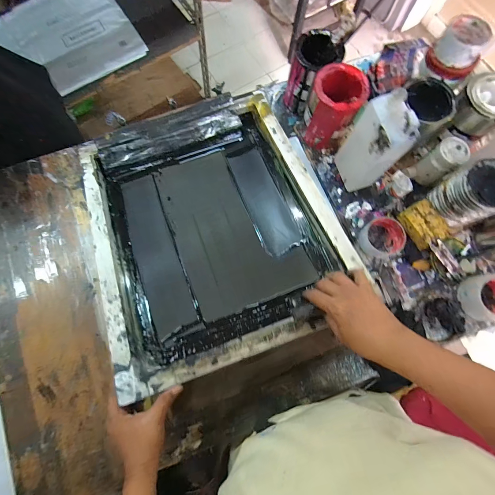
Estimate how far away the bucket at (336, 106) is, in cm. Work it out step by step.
Opposite edges: (360, 70), (305, 143)
True span ~ 20.7 cm
Span in the image = sqrt((360 - 305)**2 + (143 - 70)**2) = 91 px
Focal length ~ 270 px
Distance = focal length * true span / span in the image = 270 * 20.7 / 91 = 61.4 cm
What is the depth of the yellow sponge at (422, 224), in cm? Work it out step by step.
Opposite edges: (415, 203), (443, 240)
True span ~ 10.3 cm
Span in the image = sqrt((443 - 415)**2 + (240 - 203)**2) = 46 px
Distance = focal length * true span / span in the image = 270 * 10.3 / 46 = 60.5 cm
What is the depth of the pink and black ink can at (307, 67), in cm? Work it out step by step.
Opposite edges: (332, 34), (283, 100)
True span ~ 19.7 cm
Span in the image = sqrt((332 - 283)**2 + (100 - 34)**2) = 82 px
Distance = focal length * true span / span in the image = 270 * 19.7 / 82 = 64.9 cm
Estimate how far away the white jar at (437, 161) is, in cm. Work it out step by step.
Opposite edges: (416, 182), (466, 142)
True span ~ 14.3 cm
Span in the image = sqrt((466 - 416)**2 + (182 - 142)**2) = 64 px
Distance = focal length * true span / span in the image = 270 * 14.3 / 64 = 60.3 cm
